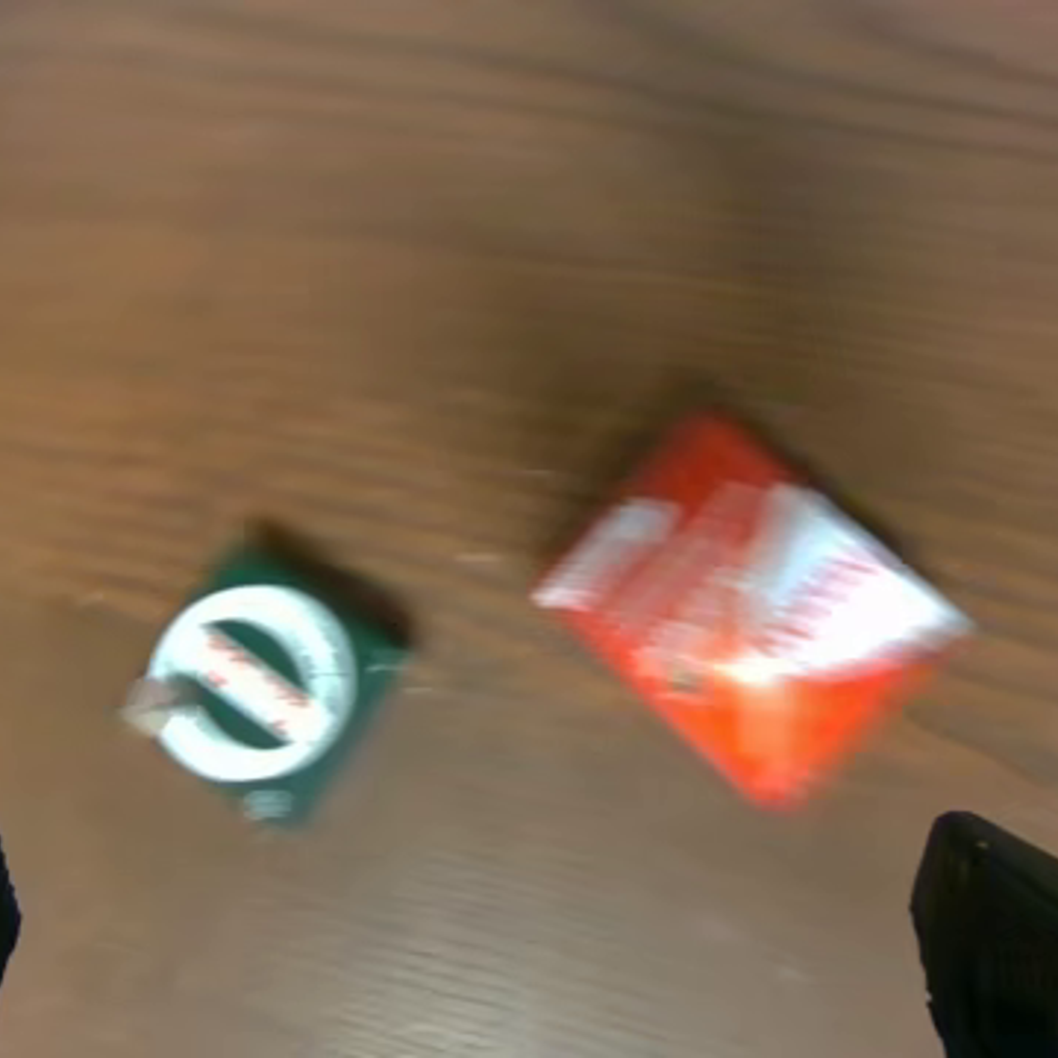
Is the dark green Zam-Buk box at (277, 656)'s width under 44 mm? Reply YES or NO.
NO
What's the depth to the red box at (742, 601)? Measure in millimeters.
257
